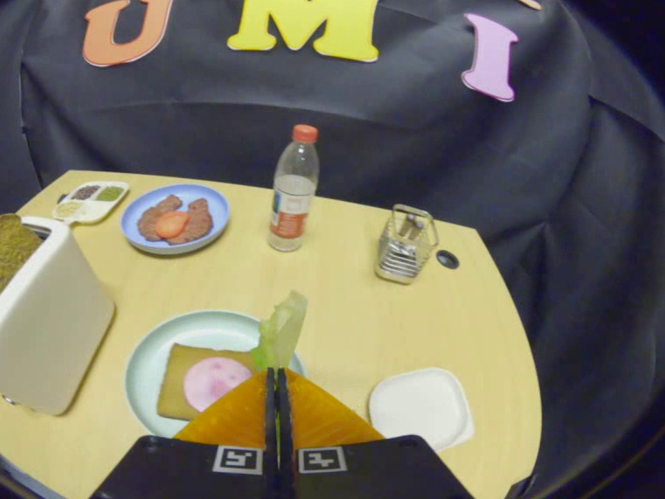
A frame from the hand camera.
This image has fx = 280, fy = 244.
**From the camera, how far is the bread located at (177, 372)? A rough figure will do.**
I'd say 0.23 metres.

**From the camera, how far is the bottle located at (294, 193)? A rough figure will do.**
I'd say 0.39 metres.

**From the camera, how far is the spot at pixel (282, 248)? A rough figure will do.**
I'd say 0.47 metres.

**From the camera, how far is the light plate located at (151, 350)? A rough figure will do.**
I'd say 0.26 metres.

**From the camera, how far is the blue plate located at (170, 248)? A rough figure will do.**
I'd say 0.38 metres.

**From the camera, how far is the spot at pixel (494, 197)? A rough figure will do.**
I'd say 0.78 metres.

